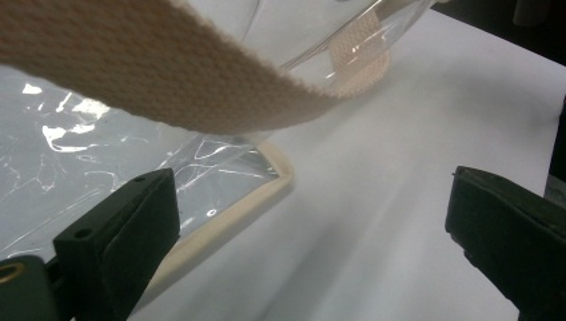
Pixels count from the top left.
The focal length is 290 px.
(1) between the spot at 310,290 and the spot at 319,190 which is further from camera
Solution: spot at 319,190
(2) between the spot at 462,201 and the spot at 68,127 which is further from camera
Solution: spot at 68,127
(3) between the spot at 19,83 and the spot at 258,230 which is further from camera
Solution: spot at 19,83
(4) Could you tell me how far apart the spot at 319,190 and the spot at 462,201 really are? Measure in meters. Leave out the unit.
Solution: 0.12
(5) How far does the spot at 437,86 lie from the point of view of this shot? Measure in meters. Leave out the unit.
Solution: 0.32
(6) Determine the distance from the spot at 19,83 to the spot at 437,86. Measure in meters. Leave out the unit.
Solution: 0.38
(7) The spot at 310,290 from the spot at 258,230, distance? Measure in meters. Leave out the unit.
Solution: 0.04
